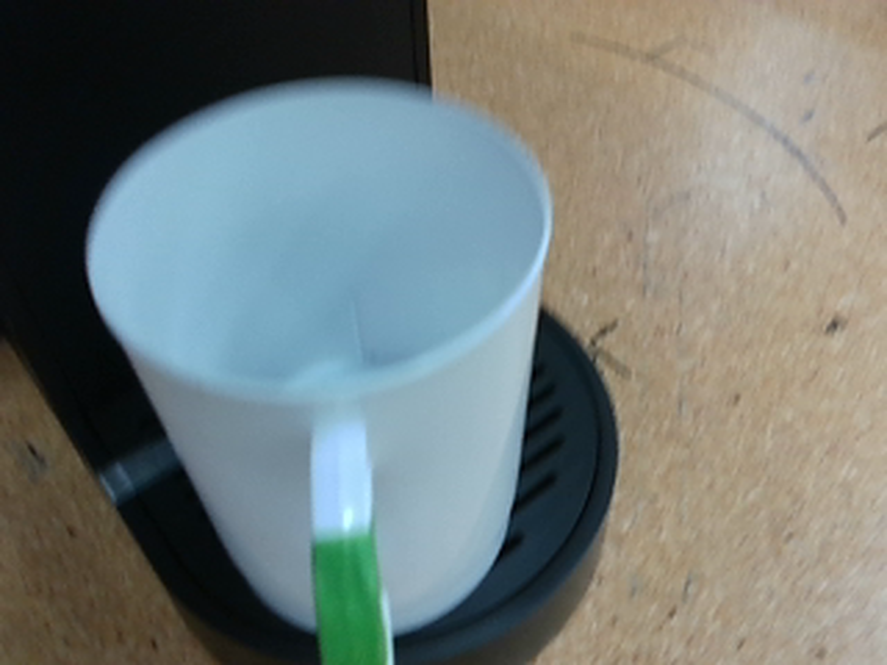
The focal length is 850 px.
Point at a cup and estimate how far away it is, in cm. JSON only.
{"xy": [320, 306], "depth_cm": 19.2}
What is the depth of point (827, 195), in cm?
31.6
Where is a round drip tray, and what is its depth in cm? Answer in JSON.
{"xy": [569, 458], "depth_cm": 20.5}
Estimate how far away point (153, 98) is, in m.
0.18
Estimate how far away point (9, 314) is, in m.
0.19
